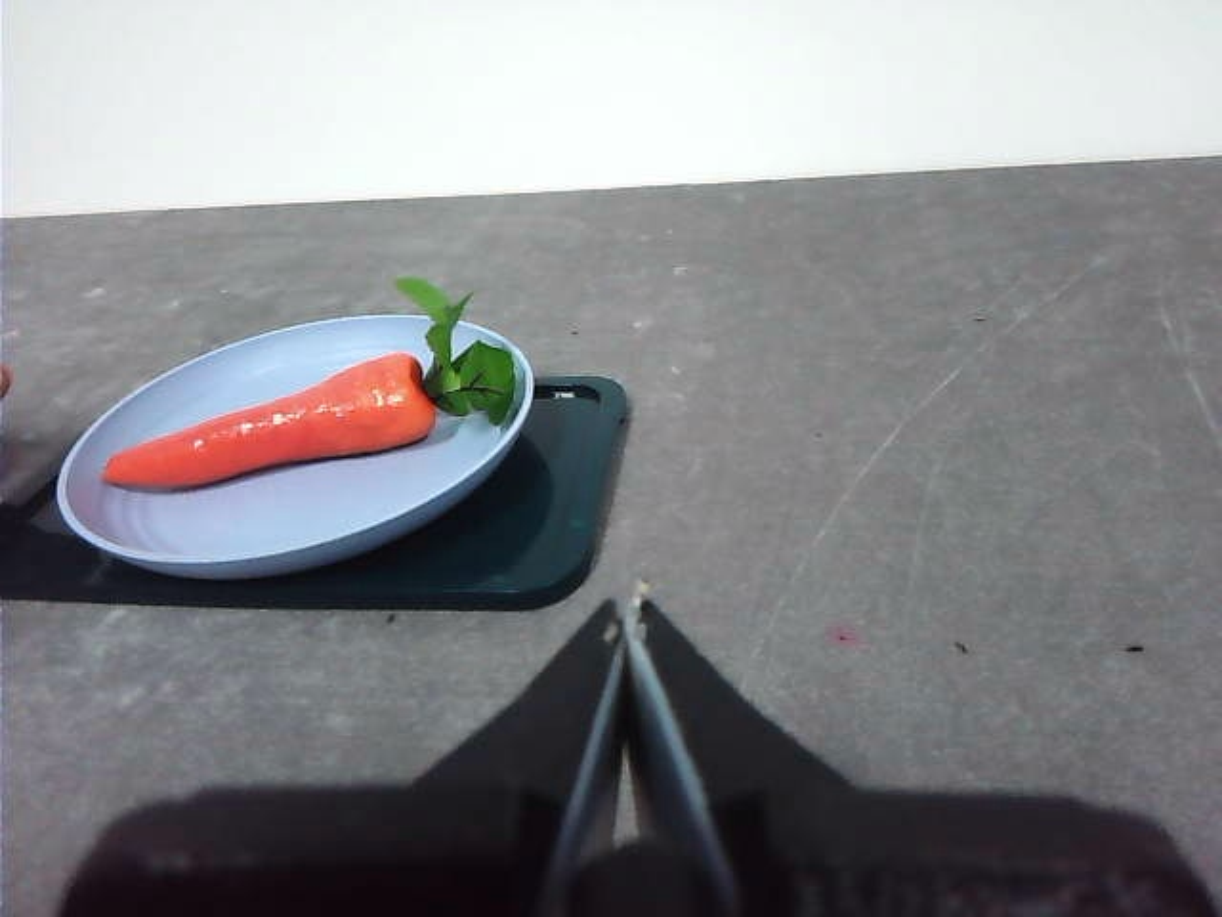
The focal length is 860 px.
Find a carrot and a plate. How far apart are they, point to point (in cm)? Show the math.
Carrot: at (367, 409), depth ≈ 37.4 cm
Plate: at (294, 516), depth ≈ 35.9 cm
Offset in the image plane ≈ 5.2 cm
Depth offset = 37.4 - 35.9 = 1.5 cm
Total distance = √(offset in the image plane² + depth offset²) = √(5.2² + 1.5²) = 5.4 cm
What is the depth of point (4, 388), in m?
0.378
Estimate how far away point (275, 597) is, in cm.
32.7
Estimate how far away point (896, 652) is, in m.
0.283
